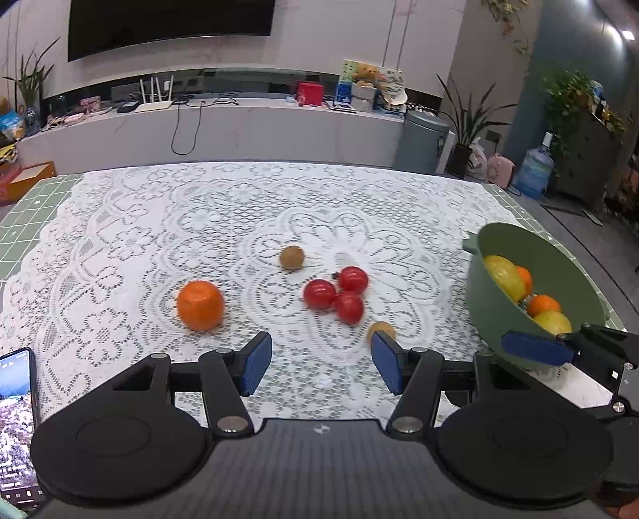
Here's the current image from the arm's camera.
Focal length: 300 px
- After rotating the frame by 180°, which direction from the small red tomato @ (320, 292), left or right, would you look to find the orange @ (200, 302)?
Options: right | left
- right
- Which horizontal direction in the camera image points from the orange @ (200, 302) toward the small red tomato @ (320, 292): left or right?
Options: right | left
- right
